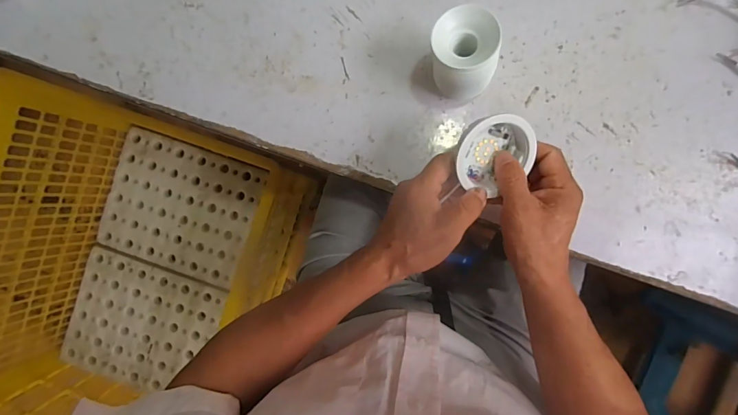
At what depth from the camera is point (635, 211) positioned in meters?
0.40

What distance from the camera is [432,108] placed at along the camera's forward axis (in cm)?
41.7

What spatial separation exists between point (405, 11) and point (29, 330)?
124.3 centimetres

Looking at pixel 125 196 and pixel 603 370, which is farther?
pixel 125 196

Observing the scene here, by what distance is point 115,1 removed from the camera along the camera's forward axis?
0.44 metres

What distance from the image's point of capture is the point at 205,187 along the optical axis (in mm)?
1147

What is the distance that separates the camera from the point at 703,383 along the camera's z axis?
1091 millimetres

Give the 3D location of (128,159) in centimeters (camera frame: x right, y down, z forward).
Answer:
(-70.5, -14.2, 115.8)

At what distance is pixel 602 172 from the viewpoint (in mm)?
406

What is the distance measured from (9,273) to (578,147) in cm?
122.0

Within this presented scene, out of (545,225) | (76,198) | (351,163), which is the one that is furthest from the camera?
(76,198)

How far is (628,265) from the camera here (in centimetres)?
40.4

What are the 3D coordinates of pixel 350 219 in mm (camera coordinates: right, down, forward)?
(-26, 16, 539)

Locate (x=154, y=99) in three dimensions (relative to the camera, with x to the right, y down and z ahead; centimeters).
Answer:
(-23.8, -12.1, 43.9)

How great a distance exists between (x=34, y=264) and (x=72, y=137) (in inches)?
13.36

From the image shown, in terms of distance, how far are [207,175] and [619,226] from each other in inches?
41.10

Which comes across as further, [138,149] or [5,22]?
[138,149]

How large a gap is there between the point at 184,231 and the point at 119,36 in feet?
2.64

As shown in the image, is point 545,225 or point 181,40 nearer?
point 545,225

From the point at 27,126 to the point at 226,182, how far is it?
44.8cm

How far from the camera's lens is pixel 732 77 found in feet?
1.29

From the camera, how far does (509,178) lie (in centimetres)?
33.4

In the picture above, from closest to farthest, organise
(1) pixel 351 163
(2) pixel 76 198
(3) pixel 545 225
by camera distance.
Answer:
(3) pixel 545 225 < (1) pixel 351 163 < (2) pixel 76 198
